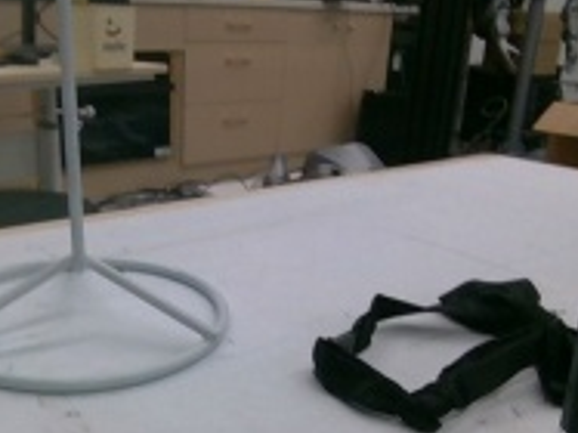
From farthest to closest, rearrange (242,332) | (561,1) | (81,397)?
(561,1) > (242,332) > (81,397)

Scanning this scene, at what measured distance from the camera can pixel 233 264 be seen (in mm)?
383

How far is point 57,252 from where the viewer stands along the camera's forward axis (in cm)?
38.4

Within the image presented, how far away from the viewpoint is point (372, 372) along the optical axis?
9.89 inches

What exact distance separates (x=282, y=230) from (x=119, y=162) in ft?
8.330

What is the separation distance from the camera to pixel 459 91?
5.102 feet

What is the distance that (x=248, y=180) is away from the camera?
123.88 inches

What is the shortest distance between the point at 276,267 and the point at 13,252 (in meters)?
0.155

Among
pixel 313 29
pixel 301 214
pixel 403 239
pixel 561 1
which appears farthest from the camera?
pixel 561 1

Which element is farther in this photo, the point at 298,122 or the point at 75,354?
the point at 298,122

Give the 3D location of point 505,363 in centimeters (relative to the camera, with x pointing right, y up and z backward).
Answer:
(8.2, -5.7, -26.5)

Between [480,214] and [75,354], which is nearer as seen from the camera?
[75,354]

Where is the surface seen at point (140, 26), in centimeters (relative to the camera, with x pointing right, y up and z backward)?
(-61.1, 77.4, -273.7)

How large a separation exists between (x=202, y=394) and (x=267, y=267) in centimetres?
14.2

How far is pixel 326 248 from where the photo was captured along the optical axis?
42.3cm

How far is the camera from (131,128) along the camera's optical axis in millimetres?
2878

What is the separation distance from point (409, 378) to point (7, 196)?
1162 millimetres

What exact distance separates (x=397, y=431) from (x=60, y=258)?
0.726ft

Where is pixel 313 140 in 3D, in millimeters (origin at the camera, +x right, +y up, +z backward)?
(113, 383, -3524)

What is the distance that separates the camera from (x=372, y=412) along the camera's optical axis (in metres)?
0.246

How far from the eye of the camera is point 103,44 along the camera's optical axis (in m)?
1.571

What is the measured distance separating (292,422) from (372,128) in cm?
328.0

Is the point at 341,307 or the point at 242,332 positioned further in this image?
the point at 341,307
